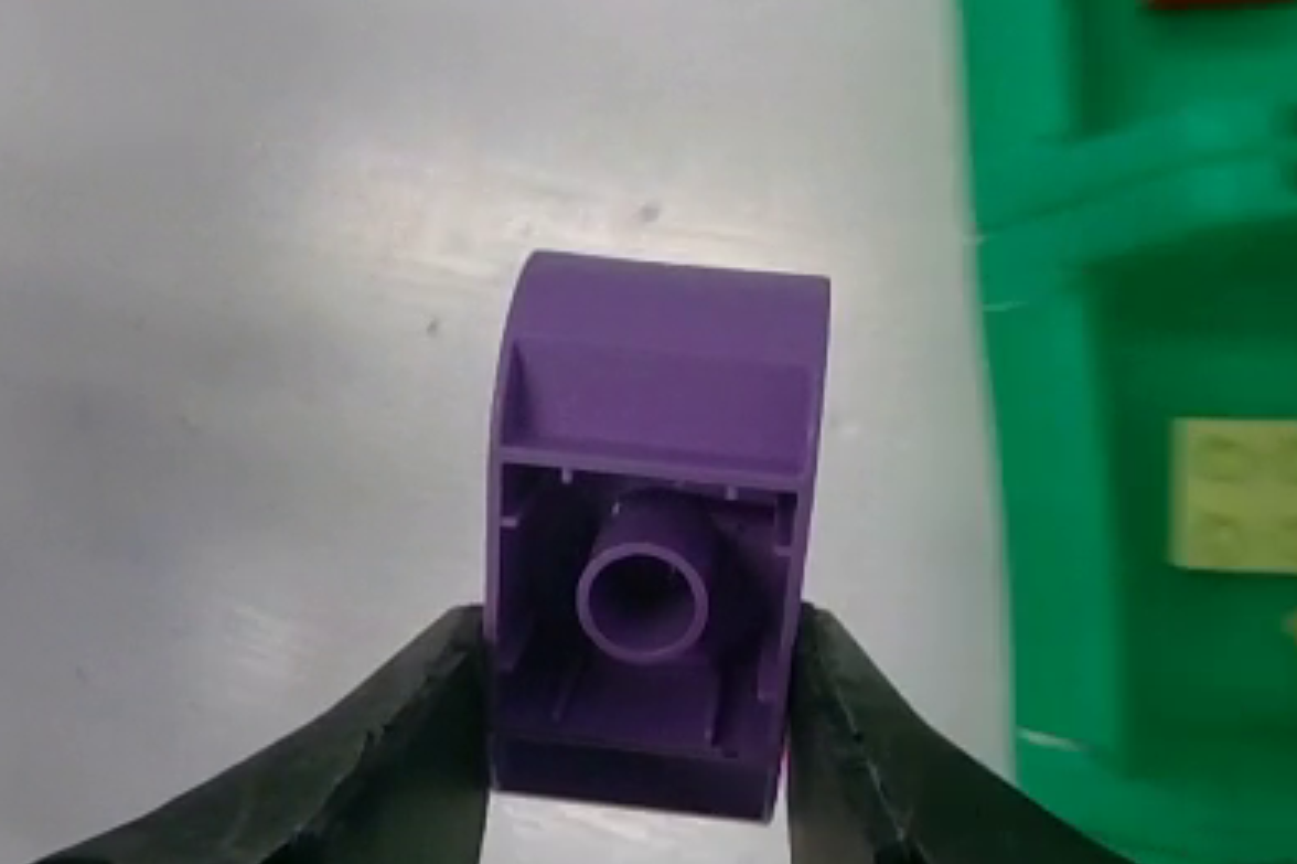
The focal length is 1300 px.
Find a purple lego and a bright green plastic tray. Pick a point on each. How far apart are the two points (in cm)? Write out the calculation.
Purple lego: at (653, 428), depth ~ 13.2 cm
Bright green plastic tray: at (1278, 213), depth ~ 21.4 cm
Gap in the image plane ~ 10.9 cm
Depth gap = 21.4 - 13.2 = 8.2 cm
Straight-line distance = sqrt(gap in the image plane**2 + depth gap**2) = sqrt(10.9**2 + 8.2**2) = 13.6 cm
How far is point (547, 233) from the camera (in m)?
0.32
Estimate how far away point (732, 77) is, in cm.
31.3
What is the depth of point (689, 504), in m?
0.14
